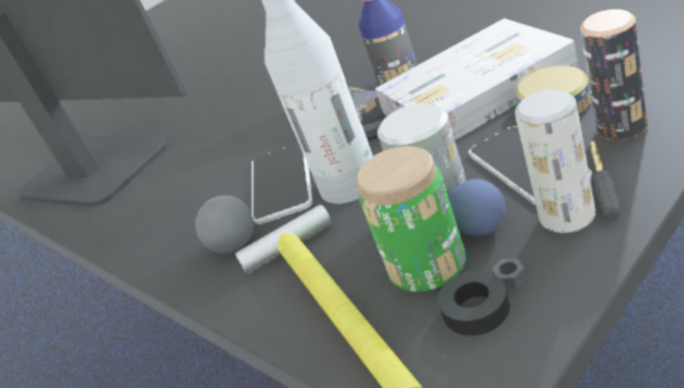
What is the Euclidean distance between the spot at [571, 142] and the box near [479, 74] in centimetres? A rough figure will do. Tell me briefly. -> The distance of the spot at [571, 142] from the box near [479, 74] is about 30 centimetres.
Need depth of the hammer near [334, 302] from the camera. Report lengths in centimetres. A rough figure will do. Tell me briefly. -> Relative to the camera, the hammer near [334, 302] sits at a depth of 68 centimetres.
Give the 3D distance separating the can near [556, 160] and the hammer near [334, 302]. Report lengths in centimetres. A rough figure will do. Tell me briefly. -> Going straight from the can near [556, 160] to the hammer near [334, 302] covers 24 centimetres.
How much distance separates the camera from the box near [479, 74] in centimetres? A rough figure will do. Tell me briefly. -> The box near [479, 74] is at a depth of 91 centimetres.
